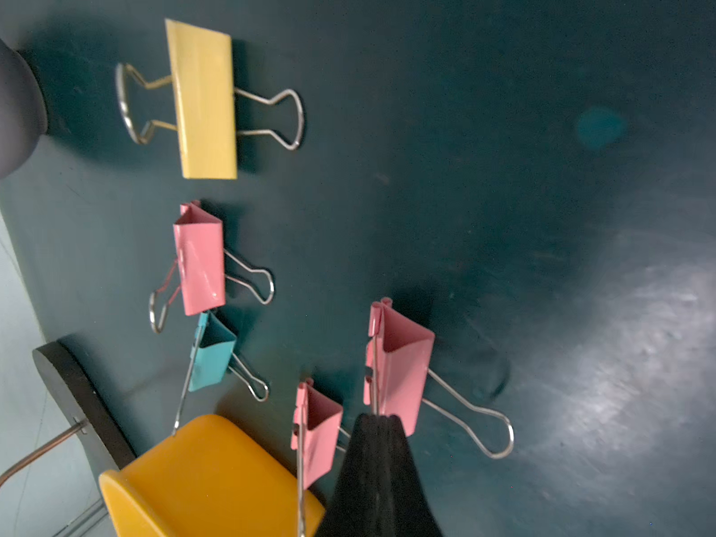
<question>Estimate the distance from the camera to the pink binder clip at (398, 366). [millimeters]</question>
<answer>105 millimeters</answer>
<question>which one is more distant the surface at (669, 103) or the surface at (562, 418)</question>
<answer>The surface at (562, 418)</answer>
<question>Compute the depth of the surface at (660, 411) in camera coordinates. [millimeters]</question>
<answer>86 millimeters</answer>
<question>Figure out whether the surface at (586, 156) or the surface at (68, 161) is nearer the camera.</question>
<answer>The surface at (586, 156)</answer>
<question>What's the camera depth reading for the surface at (521, 27), in millimeters?</question>
<answer>75 millimeters</answer>
<question>Let me know the depth of the surface at (461, 140). [millimeters]</question>
<answer>91 millimeters</answer>
<question>What distance separates the surface at (669, 103) from the pink binder clip at (398, 366), in millimeters?</question>
<answer>97 millimeters</answer>
